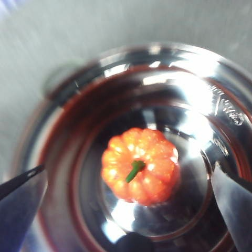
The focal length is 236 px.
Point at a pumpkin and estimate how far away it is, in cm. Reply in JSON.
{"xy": [140, 165], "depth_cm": 21.5}
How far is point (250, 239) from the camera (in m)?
0.098
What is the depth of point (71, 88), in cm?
23.7
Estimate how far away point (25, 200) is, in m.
0.104
